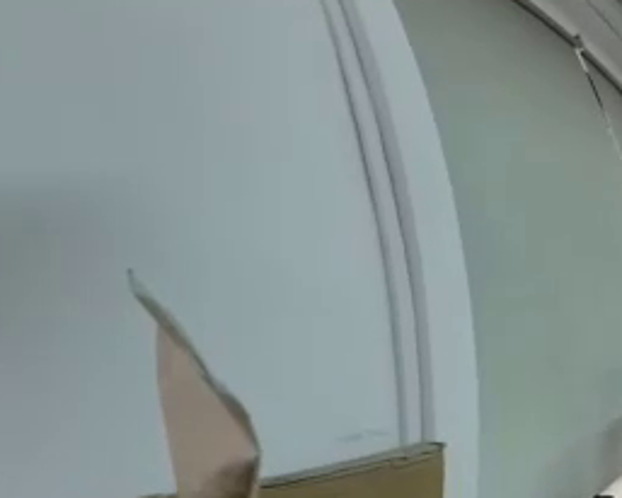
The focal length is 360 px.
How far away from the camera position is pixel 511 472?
738 millimetres

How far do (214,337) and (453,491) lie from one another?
0.370 meters

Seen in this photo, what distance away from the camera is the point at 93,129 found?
0.349 metres

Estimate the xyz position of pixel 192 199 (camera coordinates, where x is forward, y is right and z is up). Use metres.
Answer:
(0.379, -0.121, 0.056)

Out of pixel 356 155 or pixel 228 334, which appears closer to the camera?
pixel 228 334

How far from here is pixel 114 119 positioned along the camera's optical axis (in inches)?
14.31

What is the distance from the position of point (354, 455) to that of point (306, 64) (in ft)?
1.677

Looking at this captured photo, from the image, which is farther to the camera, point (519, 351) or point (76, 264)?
point (519, 351)

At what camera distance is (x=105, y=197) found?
1.099 feet

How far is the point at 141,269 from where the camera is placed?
331mm

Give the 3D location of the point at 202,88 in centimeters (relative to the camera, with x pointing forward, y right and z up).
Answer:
(42.5, -11.9, 19.6)

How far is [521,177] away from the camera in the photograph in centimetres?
101.4

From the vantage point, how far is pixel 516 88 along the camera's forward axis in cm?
117.0

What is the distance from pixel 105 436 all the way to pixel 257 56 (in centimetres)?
49.1

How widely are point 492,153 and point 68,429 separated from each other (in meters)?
1.078

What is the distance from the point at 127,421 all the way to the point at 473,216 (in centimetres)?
82.7

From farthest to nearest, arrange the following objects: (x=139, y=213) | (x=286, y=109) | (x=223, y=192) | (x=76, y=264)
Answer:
(x=286, y=109) → (x=223, y=192) → (x=139, y=213) → (x=76, y=264)

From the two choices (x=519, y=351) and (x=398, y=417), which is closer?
(x=398, y=417)

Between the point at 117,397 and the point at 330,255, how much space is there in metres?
0.283

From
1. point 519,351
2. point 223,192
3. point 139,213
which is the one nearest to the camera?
point 139,213

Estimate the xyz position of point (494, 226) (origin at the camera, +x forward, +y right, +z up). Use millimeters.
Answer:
(893, 439, 68)

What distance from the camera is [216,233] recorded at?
38.0 cm

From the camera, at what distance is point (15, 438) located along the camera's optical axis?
0.225 metres
